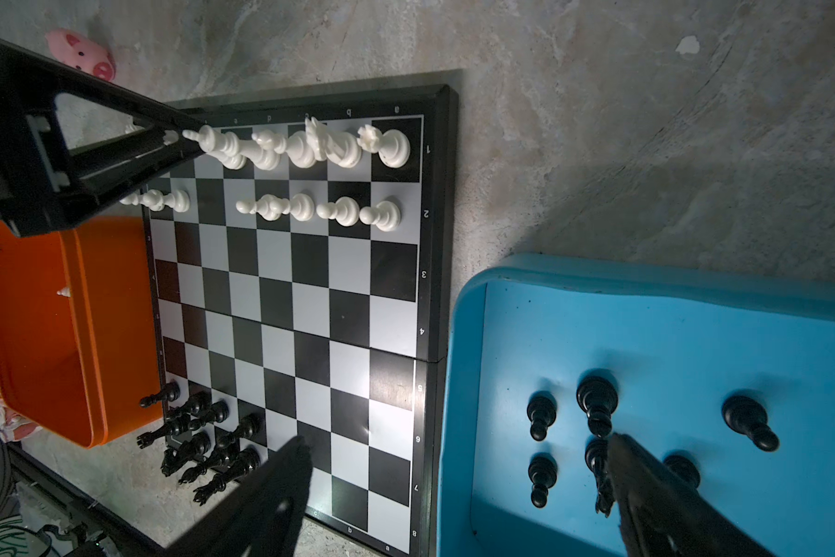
### Shove the white pawn at pixel (382, 215) away from the black pawn at pixel (743, 412): does it go left or right in this picture?
left

### Spin the picture half a turn in its own plane. Which side of the black pawn at pixel (743, 412) is the white pawn at pixel (382, 215) on then, left or right?
right

### Suppose the wrist-camera picture is spun 180 degrees. Of the black pawn at pixel (743, 412) or the white pawn at pixel (382, 215), which ends up closer to the image's bottom?
the white pawn

